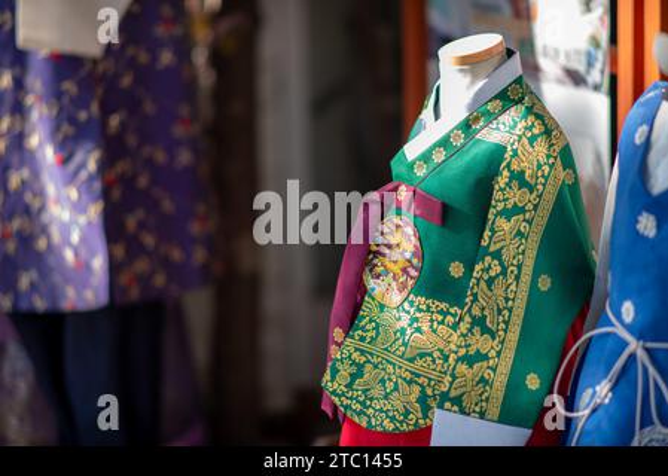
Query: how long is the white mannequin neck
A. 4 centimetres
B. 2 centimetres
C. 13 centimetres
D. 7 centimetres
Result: C
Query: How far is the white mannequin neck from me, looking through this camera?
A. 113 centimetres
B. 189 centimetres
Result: B
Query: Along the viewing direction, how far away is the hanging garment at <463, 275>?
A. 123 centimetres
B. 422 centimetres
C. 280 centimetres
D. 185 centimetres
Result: D
